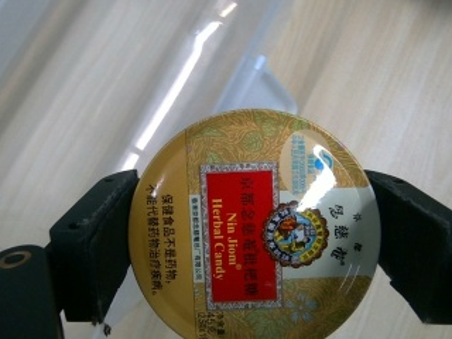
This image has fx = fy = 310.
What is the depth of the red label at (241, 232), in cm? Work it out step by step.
True size ≈ 3.3 cm
Edge pixels: (239, 173), (244, 300)
Size in the image = √((244 - 239)² + (300 - 173)²) = 127 px
Distance = focal length × true size / size in the image = 310 × 3.3 / 127 = 8.1 cm
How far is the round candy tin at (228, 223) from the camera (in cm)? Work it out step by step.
True size ≈ 6.5 cm
Edge pixels: (130, 223), (379, 223)
Size in the image = 379 - 130 = 249 px
Distance = focal length × true size / size in the image = 310 × 6.5 / 249 = 8.1 cm
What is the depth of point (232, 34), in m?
0.265
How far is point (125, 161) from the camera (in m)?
0.250
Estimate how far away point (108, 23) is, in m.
0.270
